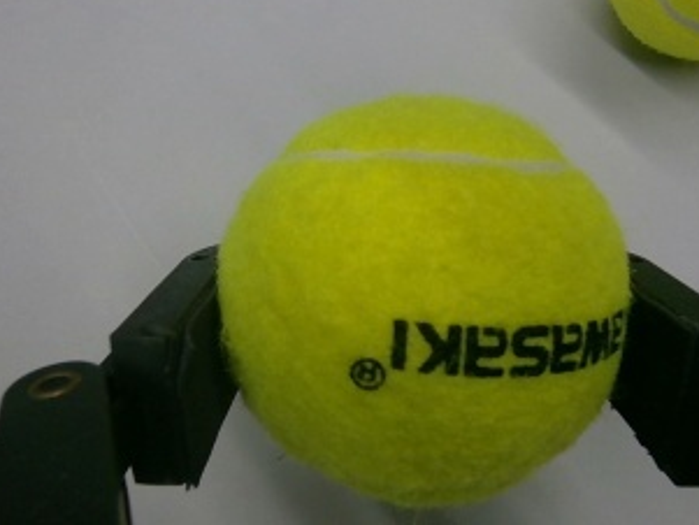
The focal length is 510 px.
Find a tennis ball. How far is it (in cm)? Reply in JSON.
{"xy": [426, 263], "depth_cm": 6.0}
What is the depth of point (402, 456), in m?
0.064
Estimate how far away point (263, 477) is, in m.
0.127
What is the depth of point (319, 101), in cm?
16.7
